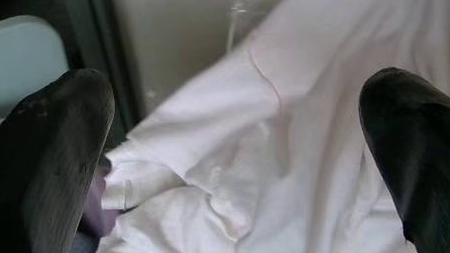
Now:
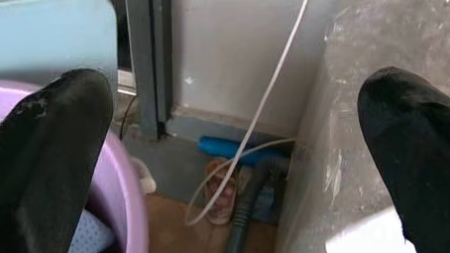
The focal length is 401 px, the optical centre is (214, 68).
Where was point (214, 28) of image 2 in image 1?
[164, 38]
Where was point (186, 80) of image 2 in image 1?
[148, 94]
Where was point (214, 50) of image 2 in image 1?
[168, 59]
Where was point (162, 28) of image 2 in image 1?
[113, 48]
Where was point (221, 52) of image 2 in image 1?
[175, 60]
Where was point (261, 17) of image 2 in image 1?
[205, 19]
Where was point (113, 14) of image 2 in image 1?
[57, 39]
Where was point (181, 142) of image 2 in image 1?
hidden
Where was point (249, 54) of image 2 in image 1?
[202, 56]
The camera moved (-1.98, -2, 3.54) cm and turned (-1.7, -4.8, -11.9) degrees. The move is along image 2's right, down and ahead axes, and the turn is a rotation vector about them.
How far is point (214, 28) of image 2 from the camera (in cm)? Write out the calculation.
Same point in image 1: (164, 38)
Lens distortion: small
With the camera's turn undone = (164, 38) rotated by (1.7, 4.8, 11.9) degrees = (206, 20)
Disparity in x = 206 - 214 = -8 px, too small to triangulate
Estimated depth ≈ 86.0 cm
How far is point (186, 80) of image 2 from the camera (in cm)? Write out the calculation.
Same point in image 1: (148, 94)
Lens distortion: small
With the camera's turn undone = (148, 94) rotated by (1.7, 4.8, 11.9) degrees = (179, 71)
Disparity in y = 71 - 80 = -9 px, too small to triangulate
Estimated depth ≈ 95.9 cm
